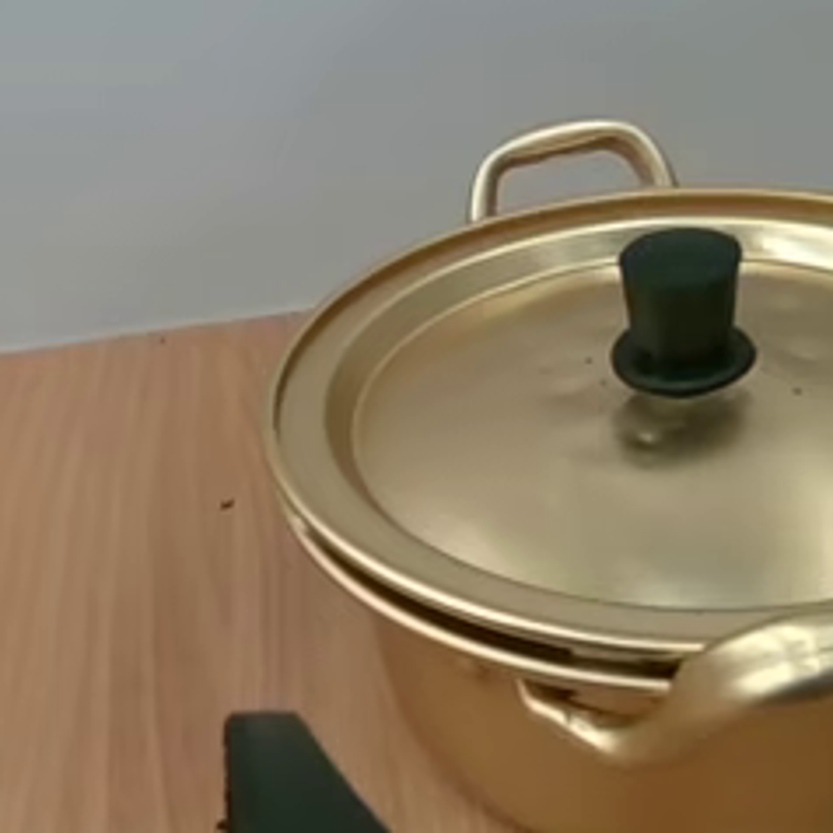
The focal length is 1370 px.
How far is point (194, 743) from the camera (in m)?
0.317
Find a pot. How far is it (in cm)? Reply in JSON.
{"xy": [719, 498], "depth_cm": 24.0}
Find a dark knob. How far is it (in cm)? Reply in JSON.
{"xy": [680, 348], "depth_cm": 26.4}
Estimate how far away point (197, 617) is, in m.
0.356
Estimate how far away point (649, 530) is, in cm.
23.7
